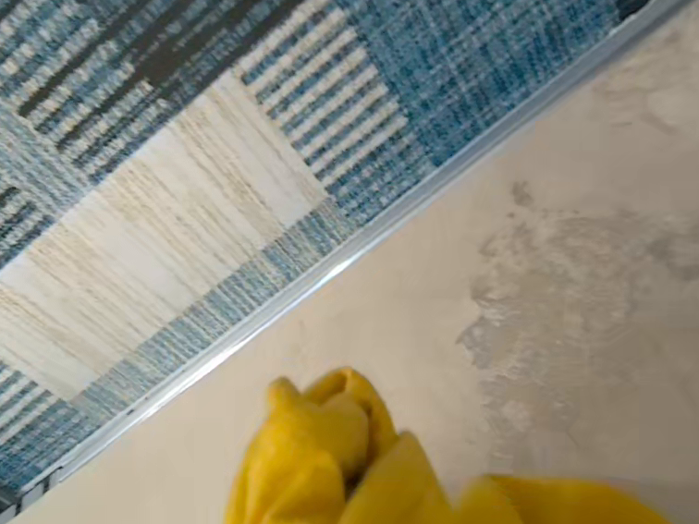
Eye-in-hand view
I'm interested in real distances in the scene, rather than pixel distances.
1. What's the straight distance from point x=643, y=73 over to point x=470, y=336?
15.4 centimeters.
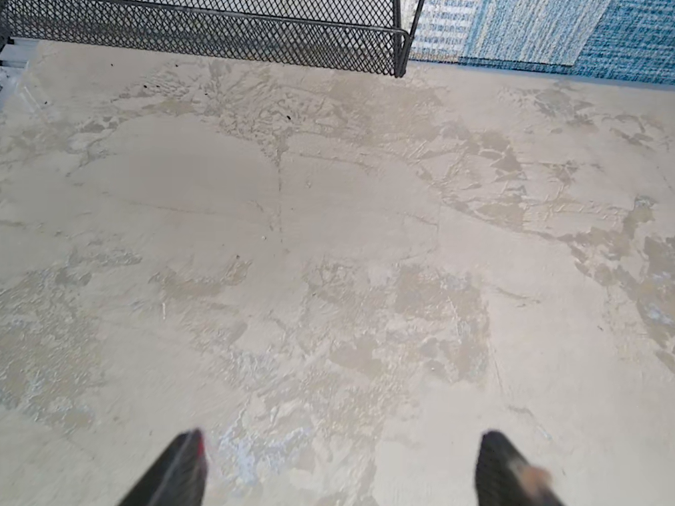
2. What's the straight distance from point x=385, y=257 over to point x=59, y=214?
26.3 centimeters.
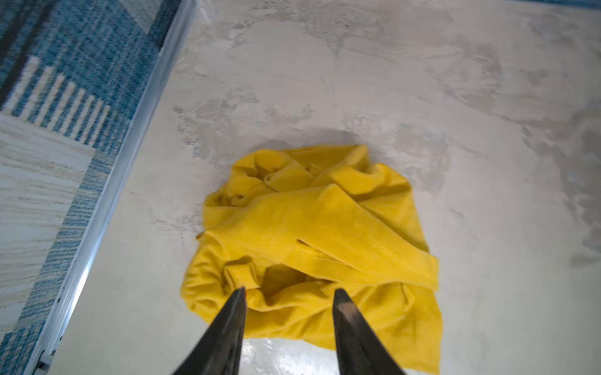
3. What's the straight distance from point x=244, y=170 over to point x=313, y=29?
24.6 centimeters.
